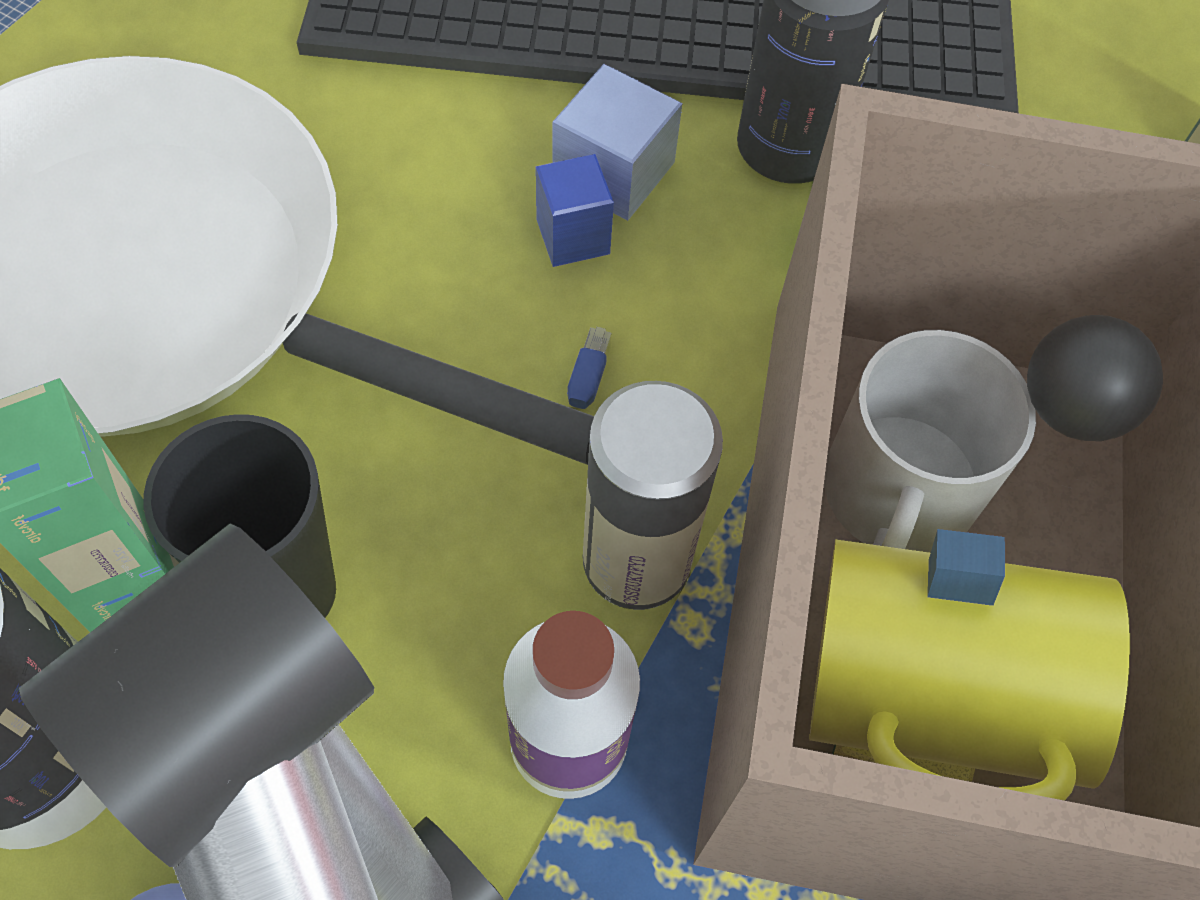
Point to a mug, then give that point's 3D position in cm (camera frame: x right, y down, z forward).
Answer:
[973,670], at (14.2, 8.4, 47.2)

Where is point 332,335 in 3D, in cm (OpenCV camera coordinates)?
(-13.1, -5.6, 60.7)

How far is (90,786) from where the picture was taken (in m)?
0.26

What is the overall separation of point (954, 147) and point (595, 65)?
0.28 meters

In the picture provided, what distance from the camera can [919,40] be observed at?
2.479 ft

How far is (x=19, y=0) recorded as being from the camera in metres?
1.68

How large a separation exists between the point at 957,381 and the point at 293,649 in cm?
41.5

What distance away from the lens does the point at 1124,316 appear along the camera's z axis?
611mm

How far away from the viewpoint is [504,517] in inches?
24.34

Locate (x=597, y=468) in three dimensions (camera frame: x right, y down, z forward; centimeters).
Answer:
(-0.1, 0.7, 48.9)

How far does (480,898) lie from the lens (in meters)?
0.42

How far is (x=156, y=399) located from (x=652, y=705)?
29.8cm

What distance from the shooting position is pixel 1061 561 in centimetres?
61.4

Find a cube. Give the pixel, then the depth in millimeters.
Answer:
[620, 134], 668 millimeters

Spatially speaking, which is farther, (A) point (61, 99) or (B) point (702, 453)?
(A) point (61, 99)

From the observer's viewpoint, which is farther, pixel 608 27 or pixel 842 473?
pixel 608 27

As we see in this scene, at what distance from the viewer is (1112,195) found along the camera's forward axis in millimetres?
540

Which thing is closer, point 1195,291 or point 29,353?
point 1195,291

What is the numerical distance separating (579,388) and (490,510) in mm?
78
